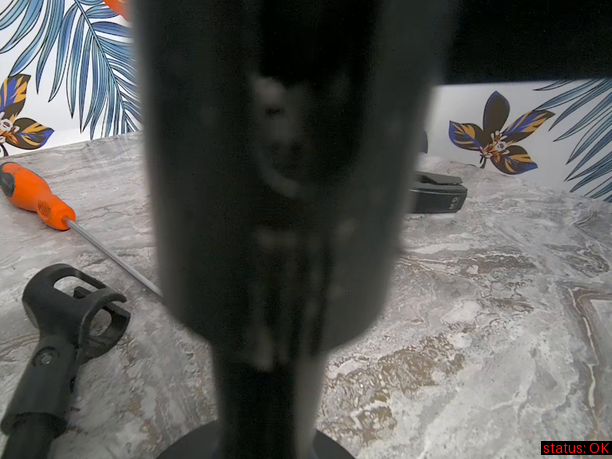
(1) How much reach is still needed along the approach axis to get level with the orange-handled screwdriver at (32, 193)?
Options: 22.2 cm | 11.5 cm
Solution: 22.2 cm
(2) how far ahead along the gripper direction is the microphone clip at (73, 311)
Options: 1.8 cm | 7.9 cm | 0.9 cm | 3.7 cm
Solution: 7.9 cm
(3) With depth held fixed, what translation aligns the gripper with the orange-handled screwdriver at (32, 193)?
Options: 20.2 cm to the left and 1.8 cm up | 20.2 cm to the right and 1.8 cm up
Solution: 20.2 cm to the left and 1.8 cm up
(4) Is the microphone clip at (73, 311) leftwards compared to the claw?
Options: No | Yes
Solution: Yes
